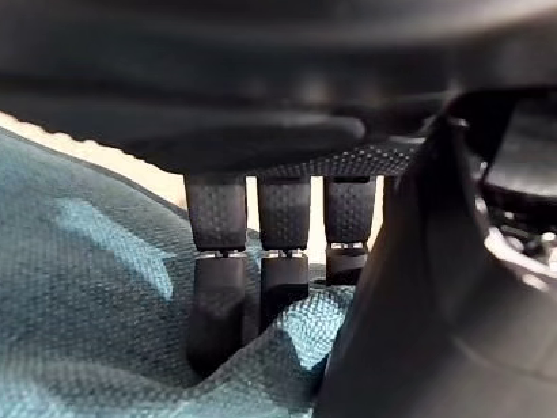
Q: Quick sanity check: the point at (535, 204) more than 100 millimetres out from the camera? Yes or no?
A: no
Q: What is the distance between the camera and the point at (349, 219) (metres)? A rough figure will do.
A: 0.13
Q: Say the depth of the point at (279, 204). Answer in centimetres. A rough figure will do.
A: 13
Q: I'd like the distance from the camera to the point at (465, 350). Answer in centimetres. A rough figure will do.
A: 6
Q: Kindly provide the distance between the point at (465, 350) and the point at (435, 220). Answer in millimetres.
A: 20
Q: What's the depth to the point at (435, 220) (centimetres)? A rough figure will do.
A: 6
